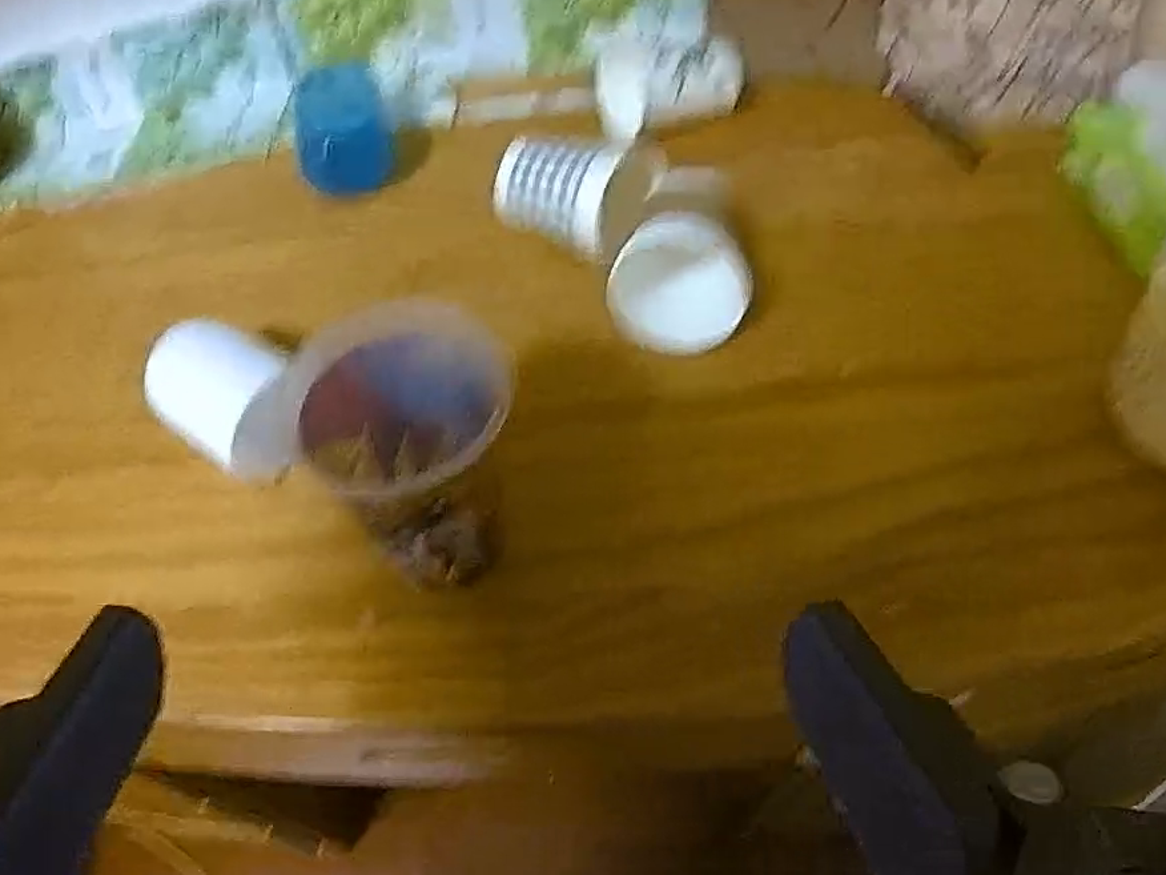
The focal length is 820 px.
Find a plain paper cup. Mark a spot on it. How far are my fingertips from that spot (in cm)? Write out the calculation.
Where the fingertips would meet: pixel (484, 607), depth ≈ 12.9 cm
Plain paper cup: pixel (209, 382), depth ≈ 40.0 cm
Ahead = object depth − fingertip depth = 40.0 − 12.9 = 27.1 cm
Right of the fingertips ≈ -13.6 cm
Down from the fingertips ≈ -3.6 cm
Total distance = √(ahead² + right² + down²) = √(27.1² + (-13.6)² + (-3.6)²) = 30.5 cm
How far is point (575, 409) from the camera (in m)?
0.422
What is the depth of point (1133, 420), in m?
0.332
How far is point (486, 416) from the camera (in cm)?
29.5
